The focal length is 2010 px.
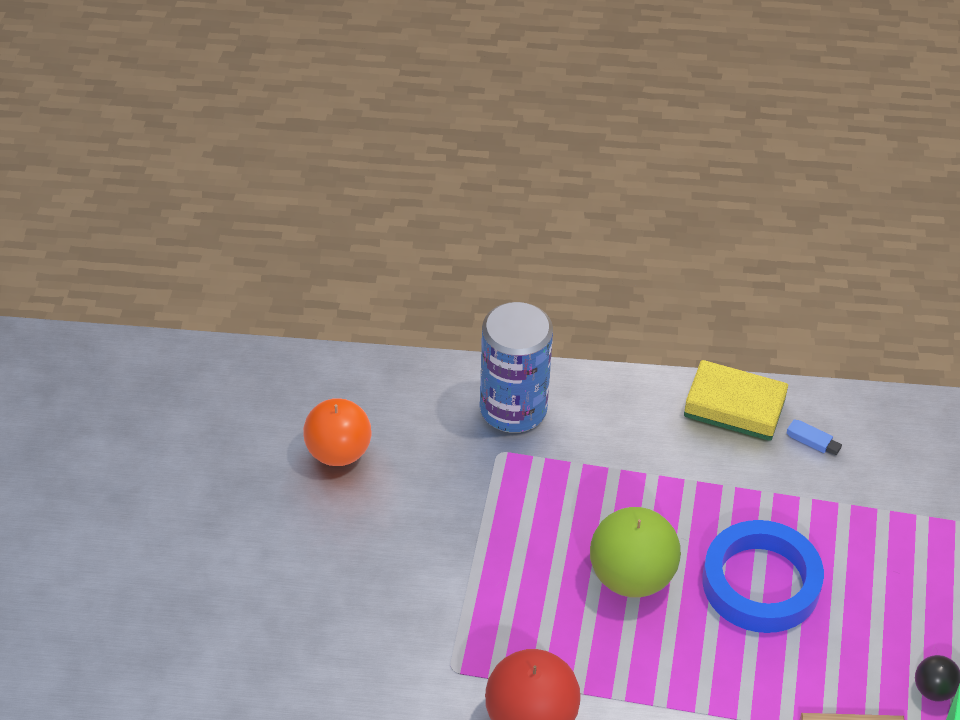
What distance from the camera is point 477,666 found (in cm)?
176.1

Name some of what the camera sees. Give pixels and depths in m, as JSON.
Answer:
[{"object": "ball", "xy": [937, 678], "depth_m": 1.720}, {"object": "plug", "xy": [813, 437], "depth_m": 1.926}]

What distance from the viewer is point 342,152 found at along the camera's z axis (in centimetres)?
338.5

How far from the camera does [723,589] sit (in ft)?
5.873

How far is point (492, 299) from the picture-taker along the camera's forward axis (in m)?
3.173

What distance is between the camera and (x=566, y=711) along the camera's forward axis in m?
1.672

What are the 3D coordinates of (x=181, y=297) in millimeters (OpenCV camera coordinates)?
(-470, -98, 3162)

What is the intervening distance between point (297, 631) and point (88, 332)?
419 millimetres

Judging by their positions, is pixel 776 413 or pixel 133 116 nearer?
pixel 776 413

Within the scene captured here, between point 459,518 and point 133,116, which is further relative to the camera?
point 133,116

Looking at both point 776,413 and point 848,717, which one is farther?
point 776,413

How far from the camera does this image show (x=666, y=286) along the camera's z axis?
3198 millimetres

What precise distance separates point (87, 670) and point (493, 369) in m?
0.457

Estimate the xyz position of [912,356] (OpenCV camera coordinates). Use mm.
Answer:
(671, -5, 3112)

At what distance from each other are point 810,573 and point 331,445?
453mm

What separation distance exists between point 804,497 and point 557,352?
123.5cm

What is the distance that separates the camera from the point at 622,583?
5.805 ft

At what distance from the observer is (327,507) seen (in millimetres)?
1872
